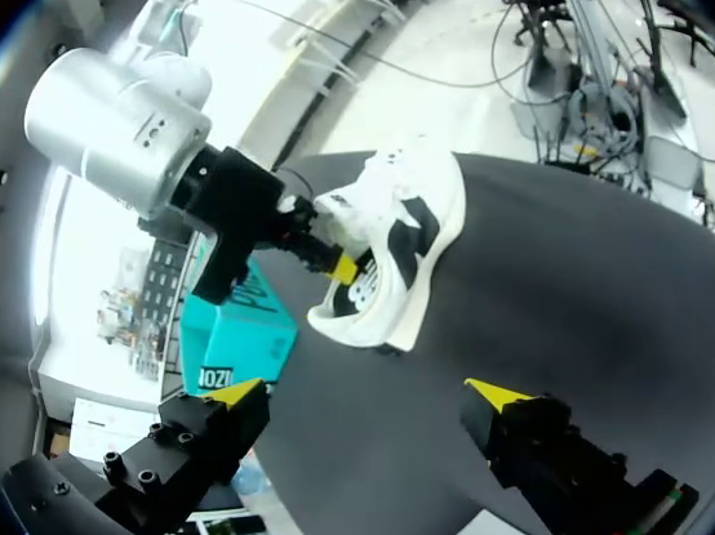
Pixel (x=454, y=397) sits 25.5 centimeters from the camera.
Subtracting the depth of pixel (x=418, y=487) from that of pixel (x=156, y=417) gives 195.6 centimeters.
A string stretched from pixel (x=454, y=397) to pixel (x=571, y=330) would measure 14.0 centimeters.
From the lens, pixel (x=315, y=57) is about 246.9 centimeters away.
Depth comparison of pixel (x=571, y=330) and pixel (x=456, y=333): the farther is pixel (x=456, y=333).
